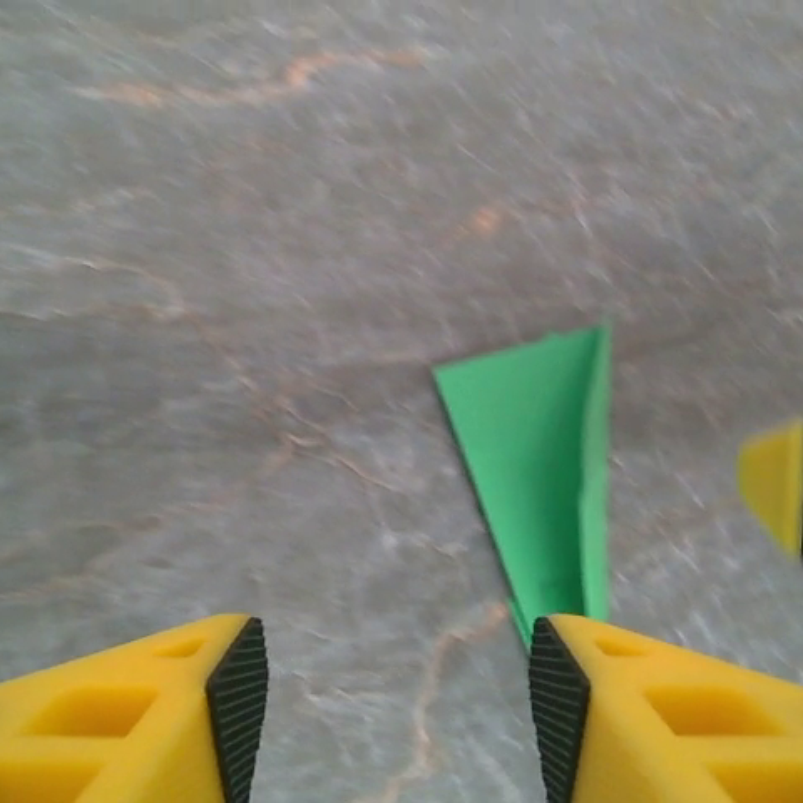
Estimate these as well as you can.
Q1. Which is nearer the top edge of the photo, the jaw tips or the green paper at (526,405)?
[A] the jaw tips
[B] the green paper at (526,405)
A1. [B] the green paper at (526,405)

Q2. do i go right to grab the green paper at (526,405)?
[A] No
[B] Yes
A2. [B] Yes

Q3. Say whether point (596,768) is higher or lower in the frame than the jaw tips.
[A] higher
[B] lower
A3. [B] lower

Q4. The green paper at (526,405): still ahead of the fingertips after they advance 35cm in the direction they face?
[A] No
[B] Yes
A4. [A] No

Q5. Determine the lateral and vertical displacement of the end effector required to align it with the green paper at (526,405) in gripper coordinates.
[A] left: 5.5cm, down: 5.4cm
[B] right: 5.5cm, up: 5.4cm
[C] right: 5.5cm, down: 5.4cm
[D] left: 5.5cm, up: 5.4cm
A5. [C] right: 5.5cm, down: 5.4cm

